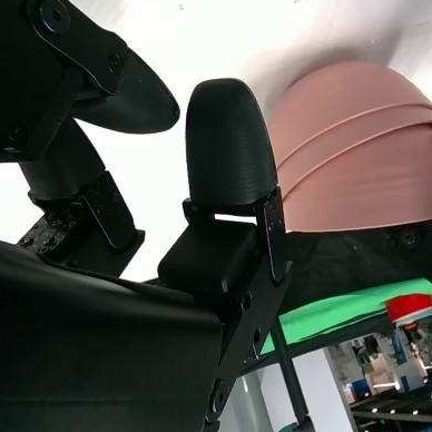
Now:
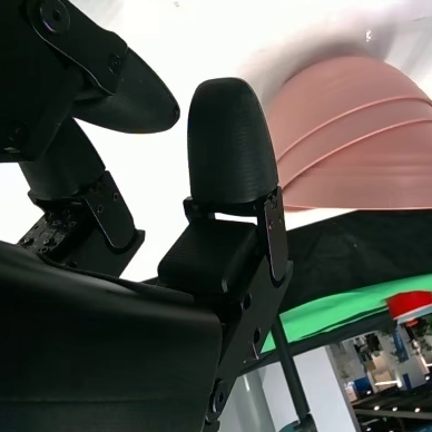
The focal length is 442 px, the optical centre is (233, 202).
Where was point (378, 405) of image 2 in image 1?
[376, 408]
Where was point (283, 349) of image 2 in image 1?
[282, 350]
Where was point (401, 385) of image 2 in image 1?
[399, 388]
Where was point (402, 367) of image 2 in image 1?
[400, 370]
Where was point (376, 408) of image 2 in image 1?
[374, 410]
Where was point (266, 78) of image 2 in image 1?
[270, 82]
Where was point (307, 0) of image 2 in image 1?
[311, 4]
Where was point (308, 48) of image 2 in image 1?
[312, 51]
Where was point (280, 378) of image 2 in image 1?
[278, 379]
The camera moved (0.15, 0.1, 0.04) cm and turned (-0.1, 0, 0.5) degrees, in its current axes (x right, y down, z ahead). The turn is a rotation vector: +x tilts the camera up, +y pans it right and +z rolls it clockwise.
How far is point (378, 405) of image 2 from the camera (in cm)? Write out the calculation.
In image 1: (376, 408)
Lens distortion: small
With the camera's turn undone = (376, 408) rotated by (0.1, 0, -0.5) degrees = (378, 406)
Disparity in y = 406 - 405 = 1 px, too small to triangulate
Depth: about 471.6 cm
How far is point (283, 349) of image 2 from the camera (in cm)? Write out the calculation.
In image 1: (282, 350)
Lens distortion: small
With the camera's turn undone = (282, 350) rotated by (0.1, 0, -0.5) degrees = (283, 349)
Disparity in x = 283 - 283 = 0 px, too small to triangulate
Depth: about 83.6 cm
